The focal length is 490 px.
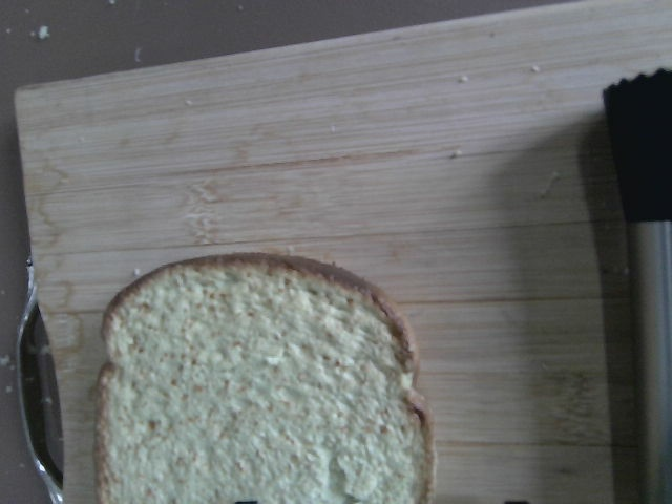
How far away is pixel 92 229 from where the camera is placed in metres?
0.178

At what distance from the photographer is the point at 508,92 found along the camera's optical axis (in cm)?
14.5

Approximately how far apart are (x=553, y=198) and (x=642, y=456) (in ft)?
0.243

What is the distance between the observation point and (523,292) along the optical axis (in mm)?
148

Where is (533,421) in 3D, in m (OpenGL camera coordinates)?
(0.061, -0.053, -0.150)

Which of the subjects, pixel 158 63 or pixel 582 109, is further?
pixel 158 63

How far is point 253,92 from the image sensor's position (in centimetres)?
16.2

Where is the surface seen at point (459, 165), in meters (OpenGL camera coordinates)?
(0.038, 0.026, -0.149)

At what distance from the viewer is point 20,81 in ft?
0.655

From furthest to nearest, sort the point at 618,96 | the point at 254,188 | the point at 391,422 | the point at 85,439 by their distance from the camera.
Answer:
1. the point at 85,439
2. the point at 254,188
3. the point at 391,422
4. the point at 618,96

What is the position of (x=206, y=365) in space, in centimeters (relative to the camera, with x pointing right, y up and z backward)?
(-4.1, -3.6, -15.1)

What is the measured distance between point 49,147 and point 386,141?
0.125 m

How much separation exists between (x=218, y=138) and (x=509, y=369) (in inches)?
4.77

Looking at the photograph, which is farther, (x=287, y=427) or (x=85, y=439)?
(x=85, y=439)

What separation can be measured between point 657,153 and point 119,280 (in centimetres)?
17.1

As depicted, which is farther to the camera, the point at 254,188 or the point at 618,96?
the point at 254,188

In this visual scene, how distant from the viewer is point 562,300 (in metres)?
0.146

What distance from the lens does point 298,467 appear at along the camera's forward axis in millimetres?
147

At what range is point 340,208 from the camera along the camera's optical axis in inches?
6.23

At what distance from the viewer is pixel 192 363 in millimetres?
152

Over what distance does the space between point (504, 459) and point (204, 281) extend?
10.9cm

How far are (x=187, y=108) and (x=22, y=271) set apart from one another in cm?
10.7

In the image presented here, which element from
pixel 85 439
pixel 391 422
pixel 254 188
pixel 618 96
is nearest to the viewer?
pixel 618 96
